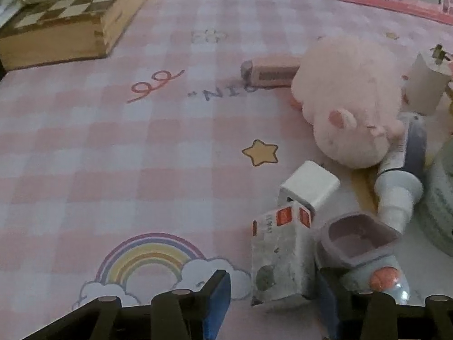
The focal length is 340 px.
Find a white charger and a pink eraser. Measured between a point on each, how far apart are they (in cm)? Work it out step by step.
White charger: at (309, 185), depth ≈ 19.9 cm
Pink eraser: at (272, 74), depth ≈ 28.3 cm
Difference in the image plane ≈ 10.2 cm
Depth difference = 28.3 - 19.9 = 8.4 cm
Straight-line distance = √(difference in the image plane² + depth difference²) = √(10.2² + 8.4²) = 13.2 cm
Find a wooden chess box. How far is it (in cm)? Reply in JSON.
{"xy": [81, 13], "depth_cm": 27.4}
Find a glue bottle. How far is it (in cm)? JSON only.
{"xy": [404, 172], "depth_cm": 20.6}
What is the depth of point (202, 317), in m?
0.10
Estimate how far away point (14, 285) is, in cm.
15.8
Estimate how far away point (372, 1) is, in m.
0.47
